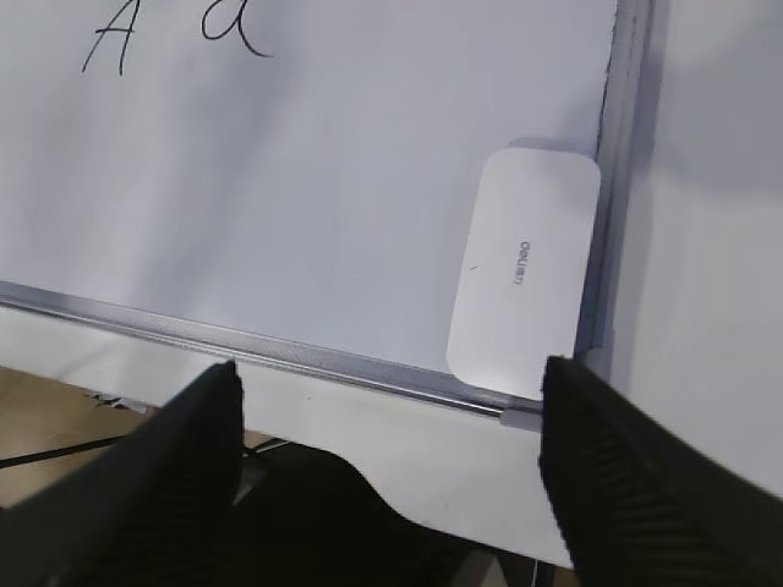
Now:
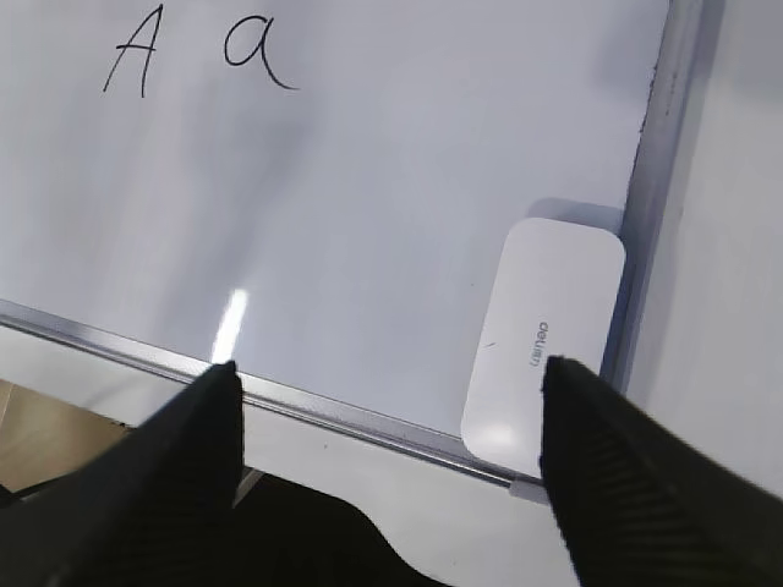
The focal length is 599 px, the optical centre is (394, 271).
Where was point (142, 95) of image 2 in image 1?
[121, 74]
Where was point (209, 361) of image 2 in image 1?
[188, 322]
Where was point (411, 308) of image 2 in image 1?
[393, 252]
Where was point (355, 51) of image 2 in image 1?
[330, 19]
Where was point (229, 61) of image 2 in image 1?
[206, 36]
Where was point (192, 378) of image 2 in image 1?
[170, 340]
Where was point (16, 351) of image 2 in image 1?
out of view
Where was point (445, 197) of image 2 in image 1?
[423, 145]
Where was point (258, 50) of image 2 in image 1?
[235, 24]
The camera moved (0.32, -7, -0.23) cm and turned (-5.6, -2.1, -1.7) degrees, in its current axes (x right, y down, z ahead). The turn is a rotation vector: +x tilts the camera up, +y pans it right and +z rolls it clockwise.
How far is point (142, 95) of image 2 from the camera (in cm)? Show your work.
In image 1: (121, 74)
Lens distortion: small
Corrected for the turn = (121, 74) rotated by (5.6, 2.1, 1.7) degrees = (144, 3)
Disparity in y = 3 - 95 = -92 px
Pixels from centre = 3 - 271 = -268 px
Depth = (focal length * move down - pixels from centre * move ahead) / disparity = (599 * (-7) - (-268) * (-0.23)) / (-92) = (-4193 - 61.64) / (-92) = -4254.64 / (-92) = 46.2 cm
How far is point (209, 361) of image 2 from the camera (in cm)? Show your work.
In image 1: (188, 322)
Lens distortion: small
Corrected for the turn = (188, 322) rotated by (5.6, 2.1, 1.7) degrees = (212, 257)
Disparity in y = 257 - 361 = -104 px
Pixels from centre = 257 - 271 = -14 px
Depth = (focal length * move down - pixels from centre * move ahead) / disparity = (599 * (-7) - (-14) * (-0.23)) / (-104) = (-4193 - 3.22) / (-104) = -4196.22 / (-104) = 40.3 cm
